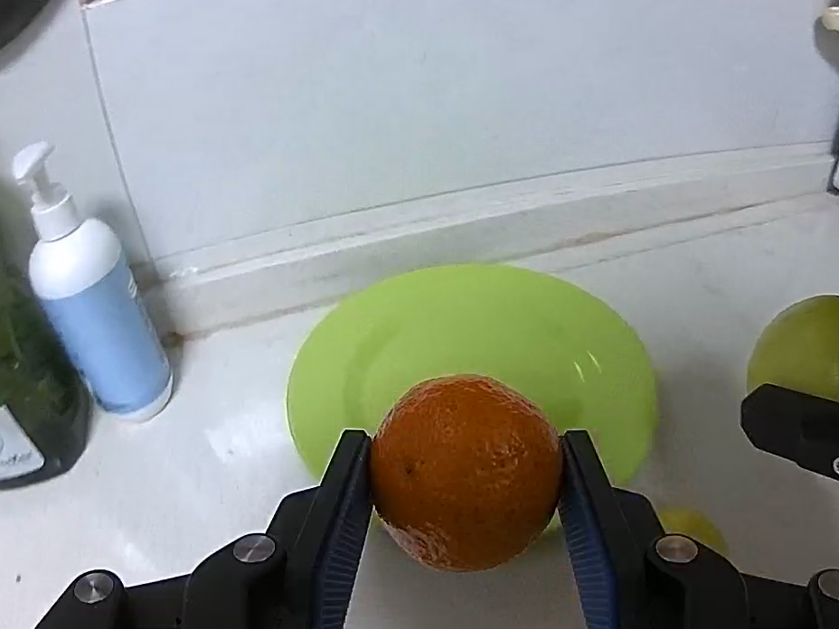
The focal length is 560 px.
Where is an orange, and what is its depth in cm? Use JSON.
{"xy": [466, 473], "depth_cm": 9.7}
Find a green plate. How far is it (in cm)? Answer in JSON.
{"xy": [471, 323], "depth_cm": 38.2}
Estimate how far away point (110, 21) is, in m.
0.248
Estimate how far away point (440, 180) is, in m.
0.406
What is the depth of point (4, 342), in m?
0.227
